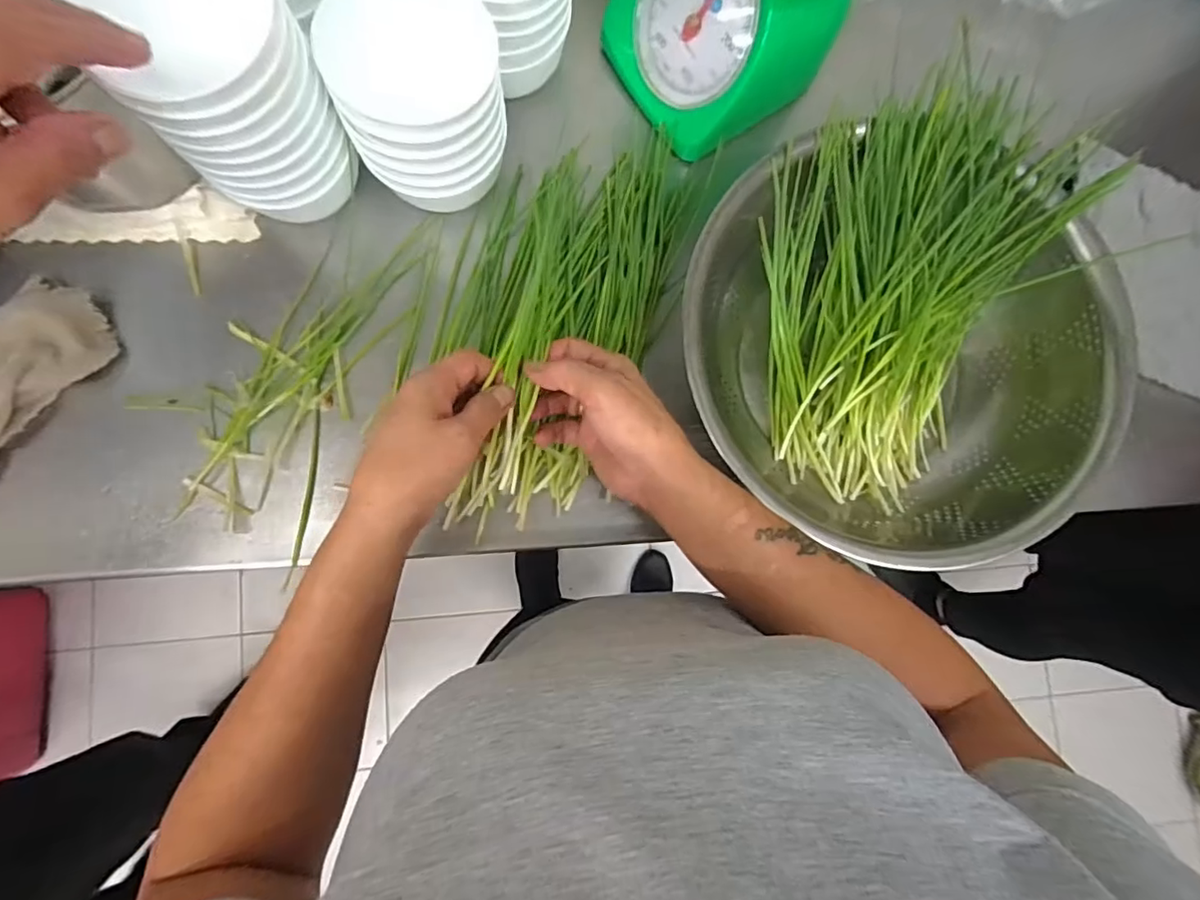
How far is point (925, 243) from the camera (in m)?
0.384
